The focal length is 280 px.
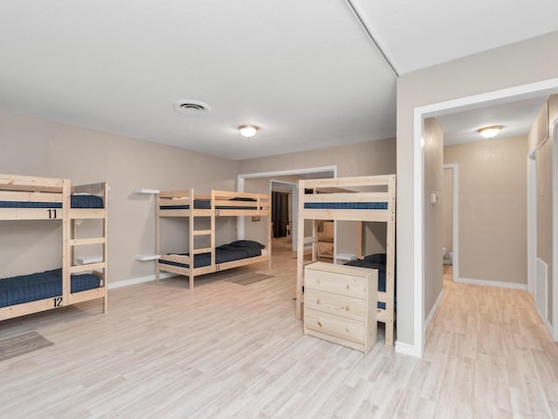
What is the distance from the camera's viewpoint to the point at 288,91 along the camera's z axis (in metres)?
2.86

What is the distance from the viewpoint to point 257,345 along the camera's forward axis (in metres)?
2.55

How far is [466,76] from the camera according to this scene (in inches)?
84.5

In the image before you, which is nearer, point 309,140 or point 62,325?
point 62,325

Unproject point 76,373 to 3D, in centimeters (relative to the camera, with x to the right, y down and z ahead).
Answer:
(-151, 122, 213)

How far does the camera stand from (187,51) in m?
2.12

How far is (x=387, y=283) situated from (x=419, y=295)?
322mm

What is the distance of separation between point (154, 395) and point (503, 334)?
317cm

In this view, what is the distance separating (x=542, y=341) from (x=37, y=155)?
598 centimetres

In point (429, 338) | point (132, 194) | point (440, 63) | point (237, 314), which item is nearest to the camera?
point (440, 63)

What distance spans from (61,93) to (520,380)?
4678 mm

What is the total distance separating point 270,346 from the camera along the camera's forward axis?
8.31ft

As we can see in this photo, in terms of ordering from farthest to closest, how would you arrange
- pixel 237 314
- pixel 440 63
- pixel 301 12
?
1. pixel 237 314
2. pixel 440 63
3. pixel 301 12

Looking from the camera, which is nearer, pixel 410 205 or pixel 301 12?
pixel 301 12

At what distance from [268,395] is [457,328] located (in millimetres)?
2211

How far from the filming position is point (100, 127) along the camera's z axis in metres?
4.03

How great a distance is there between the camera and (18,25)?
1.82 m

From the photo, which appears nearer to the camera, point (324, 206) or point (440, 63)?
point (440, 63)

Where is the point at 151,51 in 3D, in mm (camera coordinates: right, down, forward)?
(-949, -1175, 2122)

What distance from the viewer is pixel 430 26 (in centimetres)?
179

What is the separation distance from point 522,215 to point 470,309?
199 centimetres

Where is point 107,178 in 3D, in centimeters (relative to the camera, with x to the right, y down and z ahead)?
(-262, -48, 436)

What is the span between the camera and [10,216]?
2.74 meters
